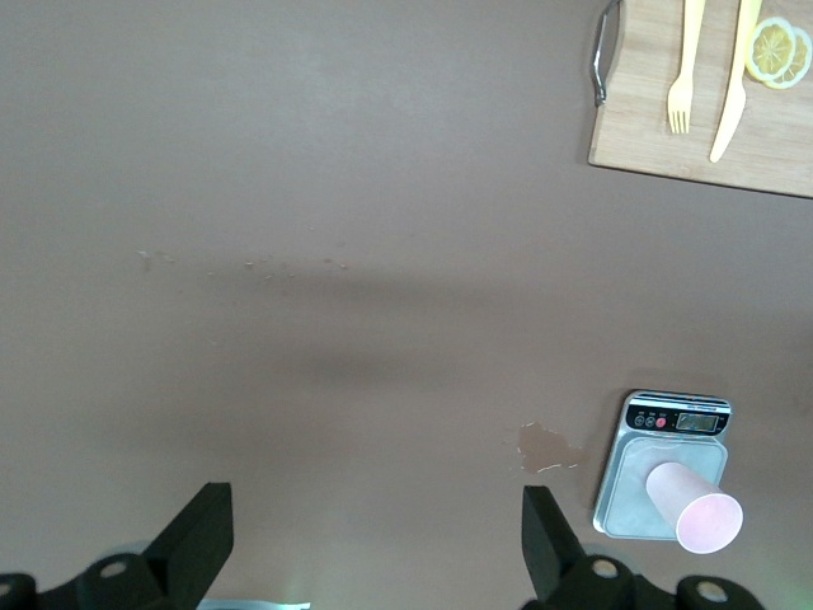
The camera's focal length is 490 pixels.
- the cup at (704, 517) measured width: 7 cm
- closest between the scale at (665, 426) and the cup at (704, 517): the cup
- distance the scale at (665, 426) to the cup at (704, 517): 12 cm
